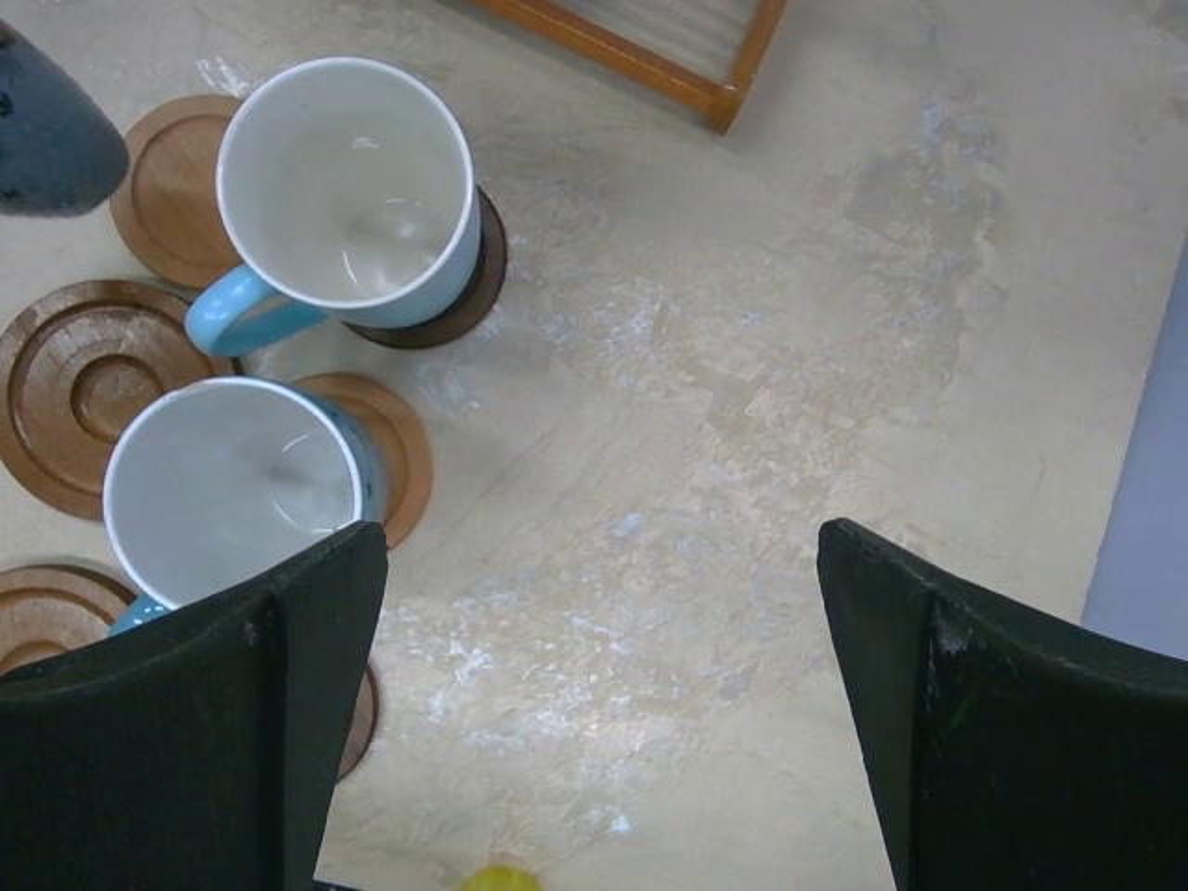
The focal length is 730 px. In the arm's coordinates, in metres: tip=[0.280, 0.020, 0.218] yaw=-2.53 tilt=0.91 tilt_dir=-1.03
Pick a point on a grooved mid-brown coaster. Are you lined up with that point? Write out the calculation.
Grooved mid-brown coaster: at (97, 348)
Going straight down, the gripper lands at: (567, 494)
Offset right in the picture ~ -0.213 m
Offset up in the picture ~ 0.069 m
Picture right, in the arm's axes = (cos(yaw), sin(yaw)) = (cos(-2.53), sin(-2.53)) = (-0.819, -0.574)
Picture up, in the arm's axes = (-sin(yaw), cos(yaw)) = (0.574, -0.819)
Move = offset right * picture right + offset up * picture up = -0.213 * (-0.819, -0.574) + 0.069 * (0.574, -0.819) = (0.214, 0.066) m
Goal = tip + move = (0.280, 0.020) + (0.214, 0.066) = (0.494, 0.086) m
Distance to move = sqrt(0.214**2 + 0.066**2) = 0.224 m
Lined up (within 0.02 m)? 0.224 >= 0.02, so no
